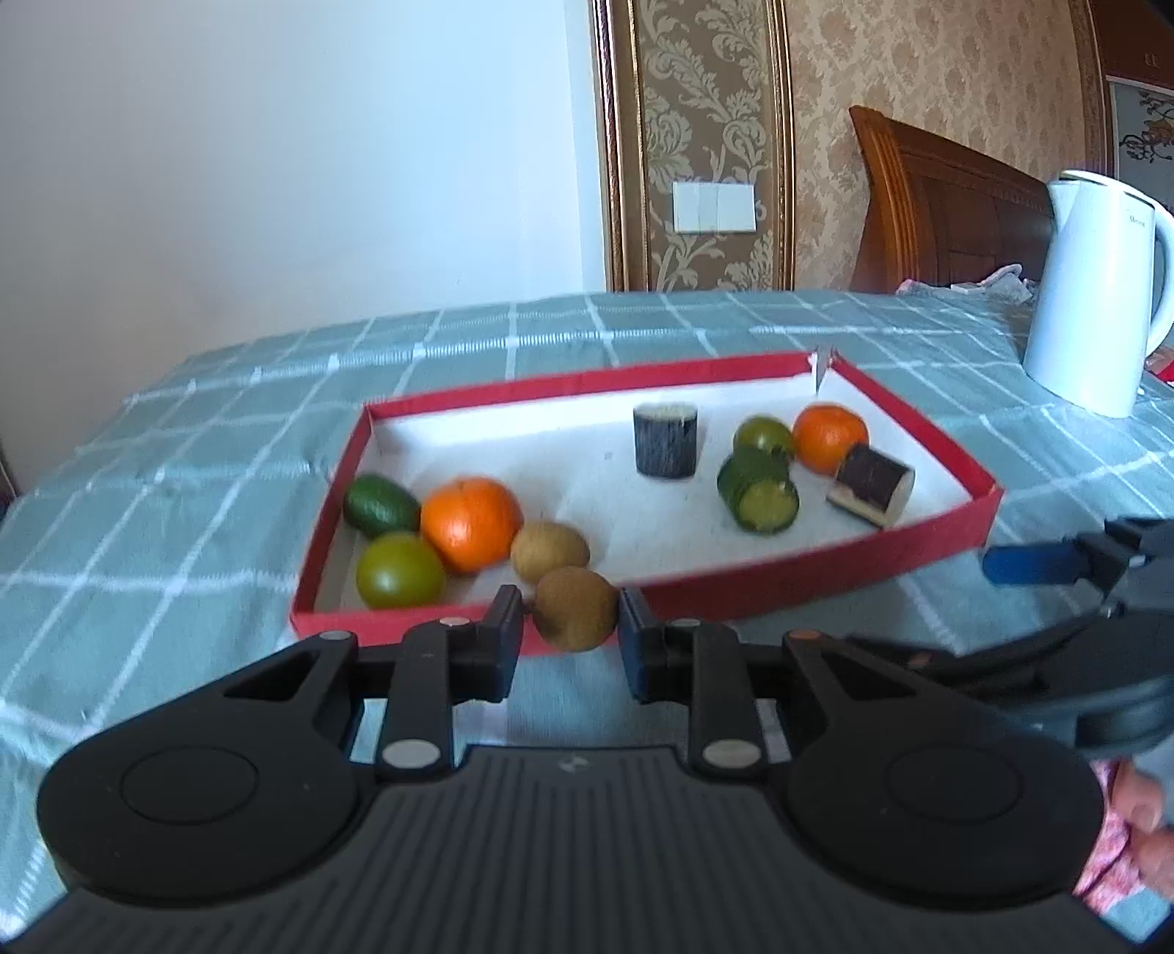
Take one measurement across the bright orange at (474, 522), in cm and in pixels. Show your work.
True size ≈ 4.0 cm
Opposite edges: (443, 485), (504, 558)
Apparent size = sqrt((504 - 443)^2 + (558 - 485)^2) = 95 px
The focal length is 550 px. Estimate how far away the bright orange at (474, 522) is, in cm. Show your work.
Distance from the camera = focal length * true size / apparent size = 550 * 4.0 / 95 = 23.2 cm
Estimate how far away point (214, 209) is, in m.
0.664
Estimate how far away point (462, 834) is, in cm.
4.6
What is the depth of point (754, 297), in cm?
64.4
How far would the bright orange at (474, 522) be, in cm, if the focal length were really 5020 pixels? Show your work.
Distance from the camera = focal length * true size / apparent size = 5020 * 4.0 / 95 = 211.4 cm
